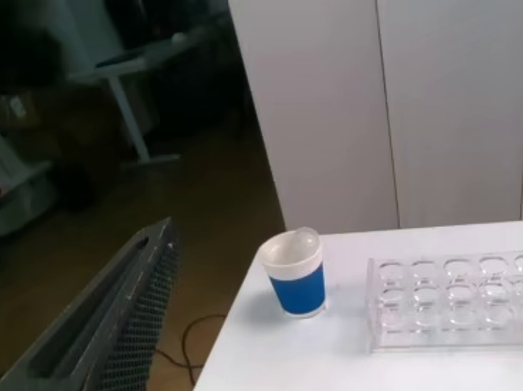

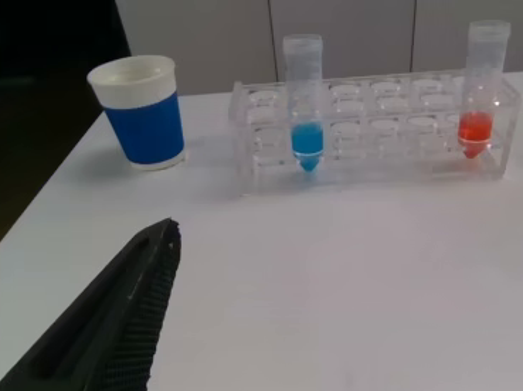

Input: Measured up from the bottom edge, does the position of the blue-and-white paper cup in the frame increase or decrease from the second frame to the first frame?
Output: decrease
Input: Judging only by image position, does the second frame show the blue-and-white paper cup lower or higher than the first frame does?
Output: higher
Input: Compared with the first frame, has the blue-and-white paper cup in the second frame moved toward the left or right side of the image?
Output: left
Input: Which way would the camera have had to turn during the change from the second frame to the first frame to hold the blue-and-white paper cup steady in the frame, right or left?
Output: right
